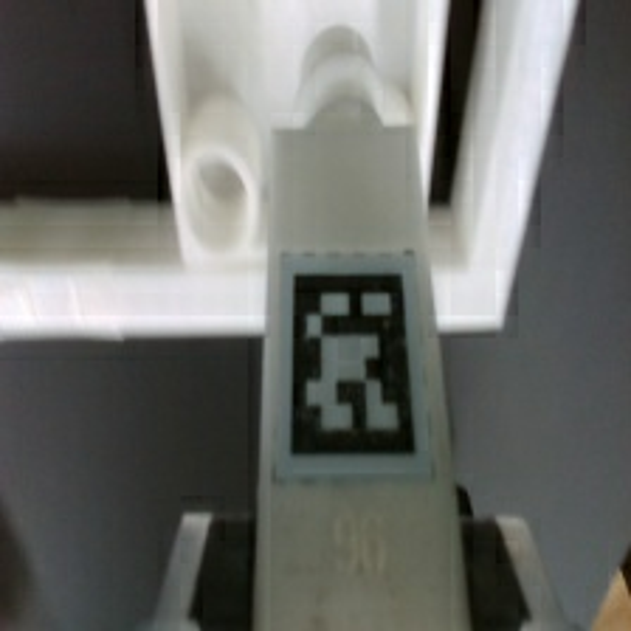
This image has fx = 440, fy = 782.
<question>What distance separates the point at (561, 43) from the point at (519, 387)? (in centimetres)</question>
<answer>roughly 13.7 cm</answer>
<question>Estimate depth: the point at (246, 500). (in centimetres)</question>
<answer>28.9 cm or so.</answer>
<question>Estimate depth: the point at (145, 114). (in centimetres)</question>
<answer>The depth is 19.0 cm.</answer>
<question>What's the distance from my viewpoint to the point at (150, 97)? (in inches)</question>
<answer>7.4 in or so.</answer>
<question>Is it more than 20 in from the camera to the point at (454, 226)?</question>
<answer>no</answer>
